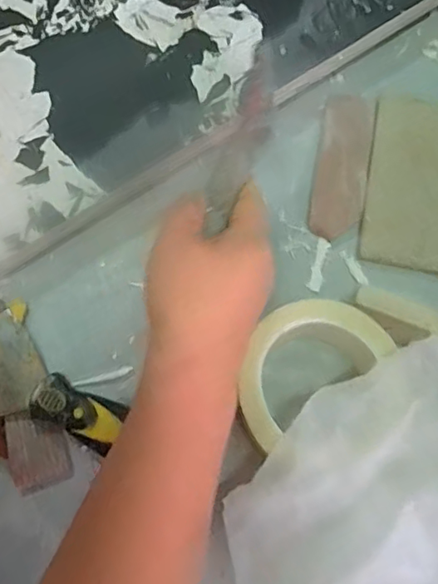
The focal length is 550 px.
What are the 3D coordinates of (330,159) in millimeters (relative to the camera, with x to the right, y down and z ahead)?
(90, -108, 442)

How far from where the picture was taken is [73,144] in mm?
426

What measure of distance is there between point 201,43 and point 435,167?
21.7 centimetres

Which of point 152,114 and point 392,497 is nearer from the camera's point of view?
point 392,497

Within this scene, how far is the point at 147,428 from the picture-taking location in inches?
11.19

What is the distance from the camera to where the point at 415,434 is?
32.2 cm

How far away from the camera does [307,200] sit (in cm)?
43.9

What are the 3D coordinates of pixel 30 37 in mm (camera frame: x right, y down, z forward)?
(-165, -222, 456)

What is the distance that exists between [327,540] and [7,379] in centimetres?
23.4

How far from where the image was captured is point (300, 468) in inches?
12.92

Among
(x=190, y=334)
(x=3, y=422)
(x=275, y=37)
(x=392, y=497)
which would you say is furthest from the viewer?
(x=275, y=37)

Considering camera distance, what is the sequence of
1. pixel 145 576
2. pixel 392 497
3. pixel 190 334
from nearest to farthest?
pixel 145 576
pixel 190 334
pixel 392 497

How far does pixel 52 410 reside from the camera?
1.267ft

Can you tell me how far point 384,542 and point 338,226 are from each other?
8.59 inches

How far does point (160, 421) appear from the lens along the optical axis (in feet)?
0.93

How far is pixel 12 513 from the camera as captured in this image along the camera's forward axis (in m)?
0.38

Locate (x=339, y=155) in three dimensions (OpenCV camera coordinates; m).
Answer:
(0.097, -0.112, 0.443)

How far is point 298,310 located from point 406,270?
0.358ft

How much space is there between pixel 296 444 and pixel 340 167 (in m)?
0.22

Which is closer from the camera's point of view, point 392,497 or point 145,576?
point 145,576

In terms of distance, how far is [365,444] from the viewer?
1.067 feet

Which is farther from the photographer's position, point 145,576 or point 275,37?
point 275,37

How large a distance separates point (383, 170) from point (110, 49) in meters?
0.25
